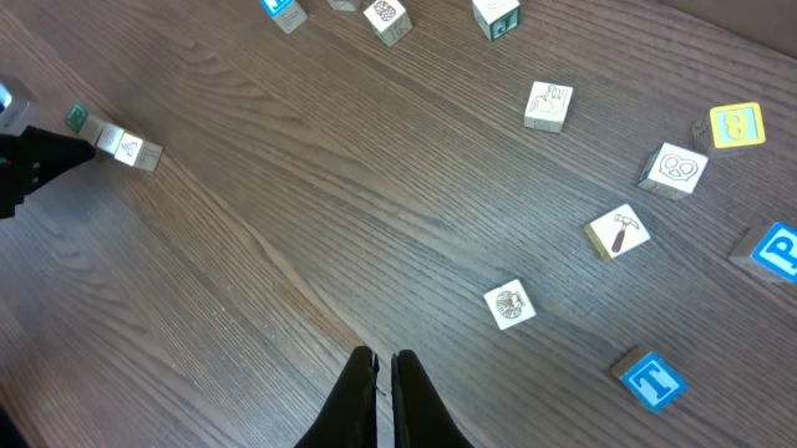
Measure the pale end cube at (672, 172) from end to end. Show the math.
Physical size ≈ 3.5 cm
Endpoints: (661, 195), (684, 149)
Size in pixels = √((684 - 661)² + (195 - 149)²) = 51 px
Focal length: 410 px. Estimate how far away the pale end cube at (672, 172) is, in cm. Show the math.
Distance from the camera = focal length × physical size / size in pixels = 410 × 3.5 / 51 = 28.1 cm
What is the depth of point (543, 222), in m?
0.33
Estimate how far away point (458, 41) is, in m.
0.38
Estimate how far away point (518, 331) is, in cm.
32.7
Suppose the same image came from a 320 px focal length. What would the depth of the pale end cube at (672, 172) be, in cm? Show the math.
Distance from the camera = focal length × physical size / size in pixels = 320 × 3.5 / 51 = 22.0 cm
